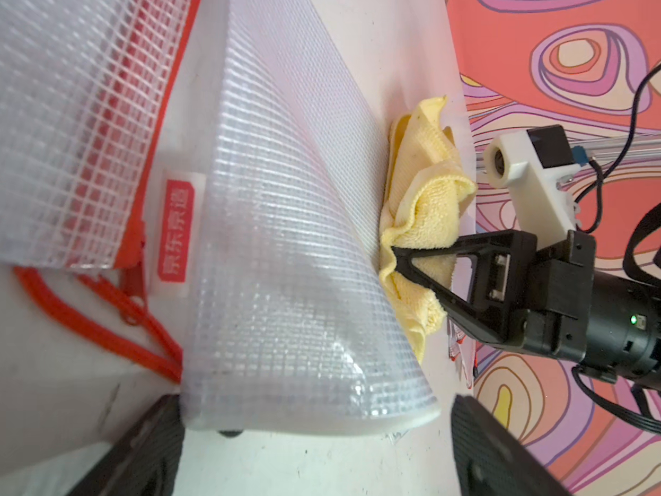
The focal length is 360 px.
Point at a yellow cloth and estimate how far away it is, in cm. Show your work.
Pixel: (424, 189)
Opposite edges: (380, 222), (457, 233)
Span in the image = √((457 − 380)² + (233 − 222)²) = 78 px
Actual span ≈ 5.0 cm
Depth = focal length × actual span ÷ span in the image = 360 × 5.0 ÷ 78 = 23.1 cm
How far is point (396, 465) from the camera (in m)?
0.264
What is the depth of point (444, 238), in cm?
23.0
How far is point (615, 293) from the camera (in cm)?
20.3
